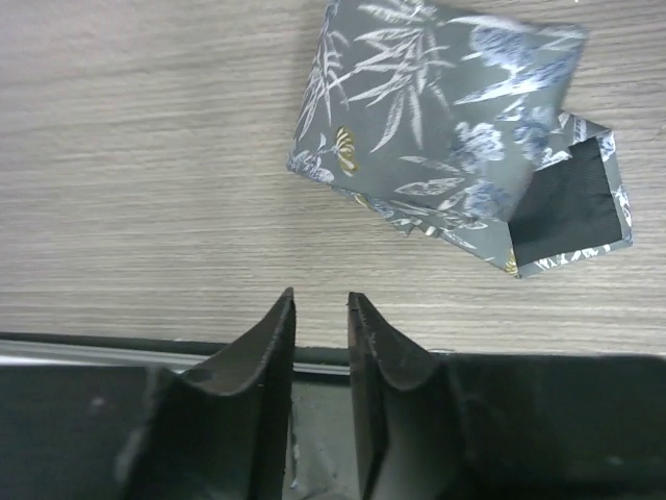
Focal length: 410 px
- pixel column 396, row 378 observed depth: 0.073 m
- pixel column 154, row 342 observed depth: 0.267 m
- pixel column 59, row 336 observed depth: 0.278 m
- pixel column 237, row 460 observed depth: 0.060 m
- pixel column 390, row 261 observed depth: 0.223 m
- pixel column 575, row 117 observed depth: 0.186 m
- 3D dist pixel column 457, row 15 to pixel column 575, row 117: 0.095 m
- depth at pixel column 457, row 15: 0.126 m
